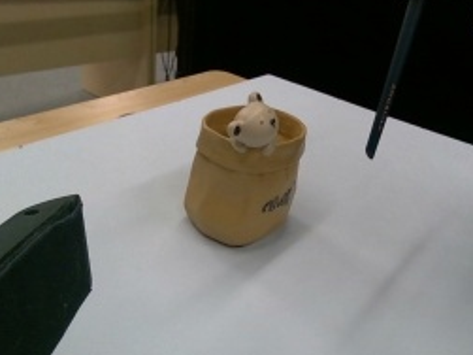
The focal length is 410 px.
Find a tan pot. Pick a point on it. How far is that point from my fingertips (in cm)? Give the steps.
Where the fingertips would meet: pixel (282, 209), depth ≈ 11.2 cm
Tan pot: pixel (242, 184), depth ≈ 26.4 cm
Ahead = object depth − fingertip depth = 26.4 − 11.2 = 15.2 cm
Right of the fingertips ≈ -1.3 cm
Down from the fingertips ≈ -1.3 cm
Distance = √(ahead² + right² + down²) = √(15.2² + (-1.3)² + (-1.3)²) = 15.3 cm
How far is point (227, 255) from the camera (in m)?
0.283
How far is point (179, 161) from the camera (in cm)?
38.4
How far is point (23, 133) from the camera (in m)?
0.430
